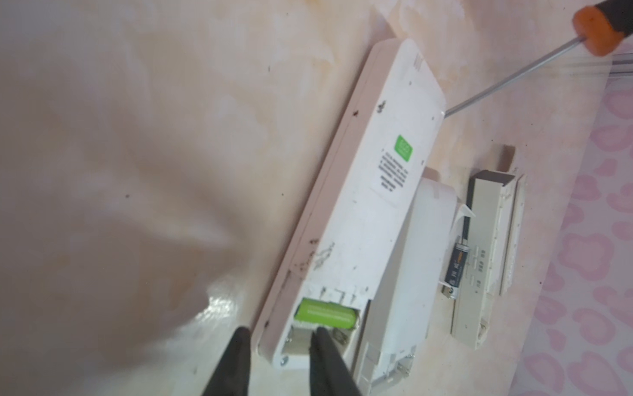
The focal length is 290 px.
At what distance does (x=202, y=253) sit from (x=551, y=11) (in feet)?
1.274

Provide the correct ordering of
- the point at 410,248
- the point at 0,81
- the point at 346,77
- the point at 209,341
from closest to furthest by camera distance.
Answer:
the point at 0,81
the point at 209,341
the point at 346,77
the point at 410,248

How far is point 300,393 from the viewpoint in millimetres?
154

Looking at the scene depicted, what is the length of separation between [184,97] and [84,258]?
0.049m

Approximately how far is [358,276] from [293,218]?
0.039 m

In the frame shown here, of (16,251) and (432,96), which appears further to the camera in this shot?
(432,96)

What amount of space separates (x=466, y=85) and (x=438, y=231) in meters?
0.098

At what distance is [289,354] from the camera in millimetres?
117

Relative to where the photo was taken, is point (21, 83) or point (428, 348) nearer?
point (21, 83)

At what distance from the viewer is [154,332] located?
0.291ft

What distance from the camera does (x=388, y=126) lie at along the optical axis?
0.125 metres

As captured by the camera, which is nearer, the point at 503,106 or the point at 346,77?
the point at 346,77

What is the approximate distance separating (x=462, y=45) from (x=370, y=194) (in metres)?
0.131

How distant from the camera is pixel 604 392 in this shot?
0.633 meters

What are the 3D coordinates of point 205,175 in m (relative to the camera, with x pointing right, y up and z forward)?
(-0.036, 0.007, 0.088)

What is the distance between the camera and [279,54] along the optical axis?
9.8 centimetres

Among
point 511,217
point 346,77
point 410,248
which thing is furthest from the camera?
point 511,217

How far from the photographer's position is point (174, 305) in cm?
9.2

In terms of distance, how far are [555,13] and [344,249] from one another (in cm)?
35.6

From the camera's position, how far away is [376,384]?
18.3 cm

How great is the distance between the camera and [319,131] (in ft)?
0.400

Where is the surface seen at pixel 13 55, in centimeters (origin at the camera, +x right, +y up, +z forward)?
(-6.4, 2.8, 5.1)

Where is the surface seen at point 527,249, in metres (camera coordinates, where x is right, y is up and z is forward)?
(0.306, -0.068, 0.474)
